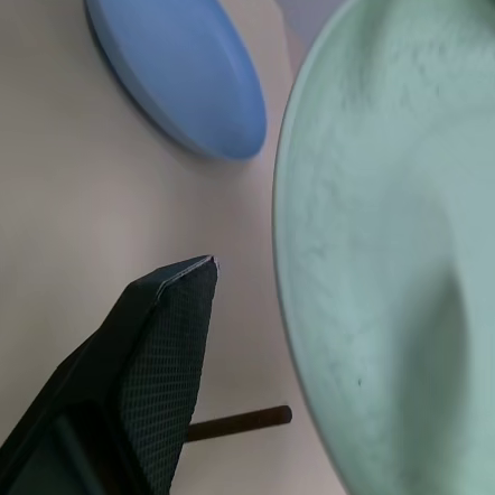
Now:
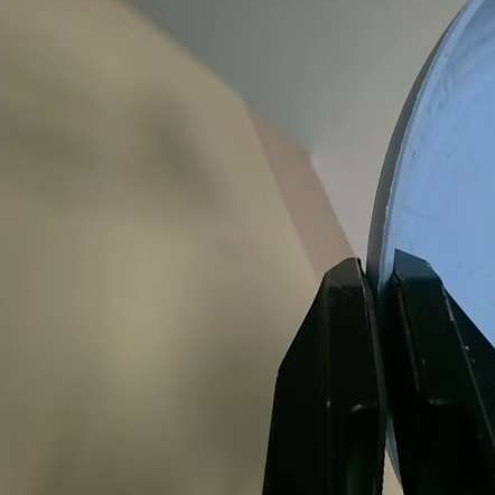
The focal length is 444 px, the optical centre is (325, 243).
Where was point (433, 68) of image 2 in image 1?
moved
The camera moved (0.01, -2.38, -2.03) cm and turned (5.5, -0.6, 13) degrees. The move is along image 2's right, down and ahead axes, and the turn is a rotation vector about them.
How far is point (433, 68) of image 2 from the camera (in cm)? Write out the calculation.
In image 1: it moved, so can't triangulate
Depth ≈ 9.1 cm
